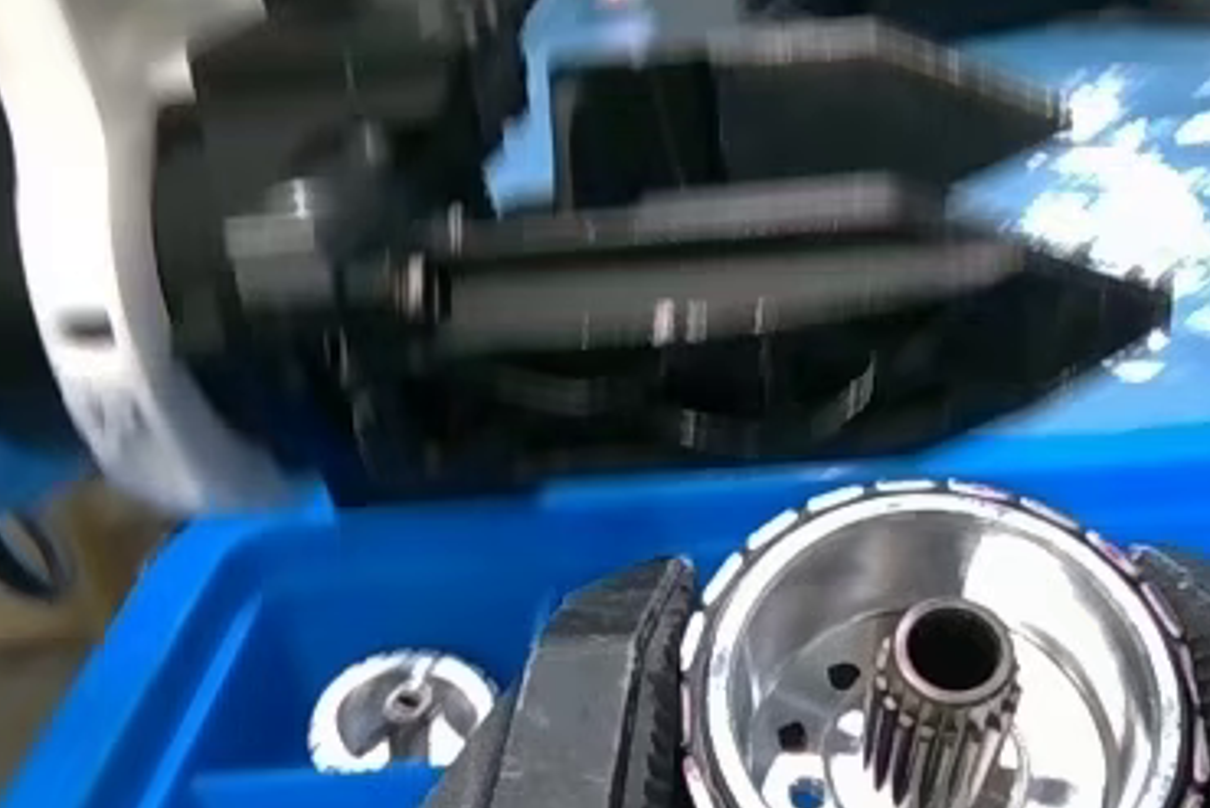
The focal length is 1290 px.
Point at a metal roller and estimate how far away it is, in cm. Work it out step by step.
Location: (950, 744)
Opposite edges: (697, 807), (1189, 700)
Size in the image = √((1189 − 697)² + (807 − 700)²) = 504 px
True size ≈ 3.2 cm
Distance from the camera = focal length × true size / size in the image = 1290 × 3.2 / 504 = 8.2 cm
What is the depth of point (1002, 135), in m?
0.172
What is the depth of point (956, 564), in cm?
9.1
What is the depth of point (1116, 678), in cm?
8.4
